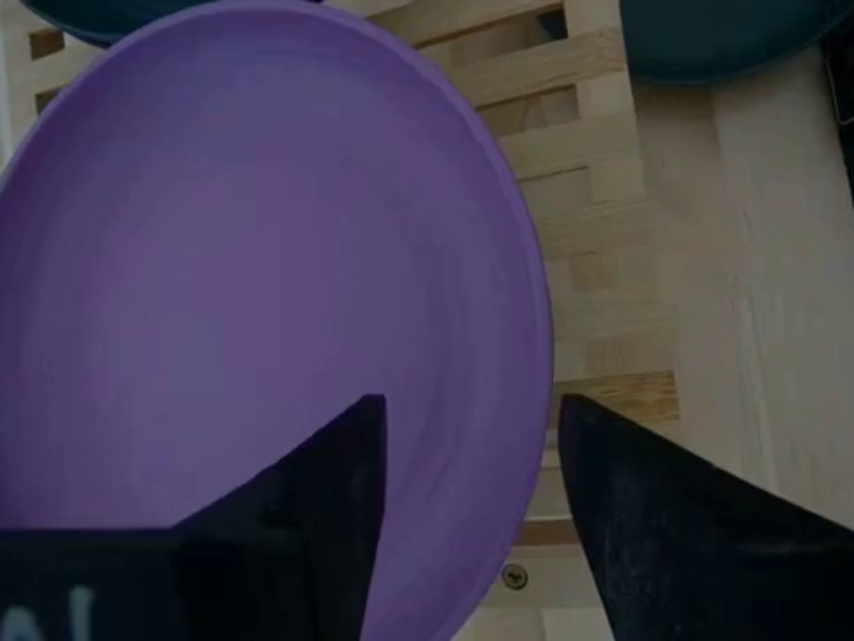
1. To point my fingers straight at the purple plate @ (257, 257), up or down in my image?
Move up in the image.
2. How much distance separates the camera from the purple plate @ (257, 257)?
About 17.9 cm from the camera.
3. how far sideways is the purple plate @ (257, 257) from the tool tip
It comes to 6.4 cm left.
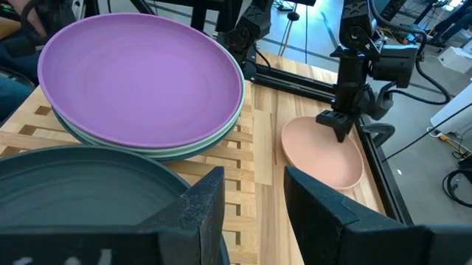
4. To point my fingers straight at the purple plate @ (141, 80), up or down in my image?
Move up in the image.
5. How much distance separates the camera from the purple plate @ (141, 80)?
About 26.6 cm from the camera.
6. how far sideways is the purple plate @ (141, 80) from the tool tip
It comes to 11.4 cm left.
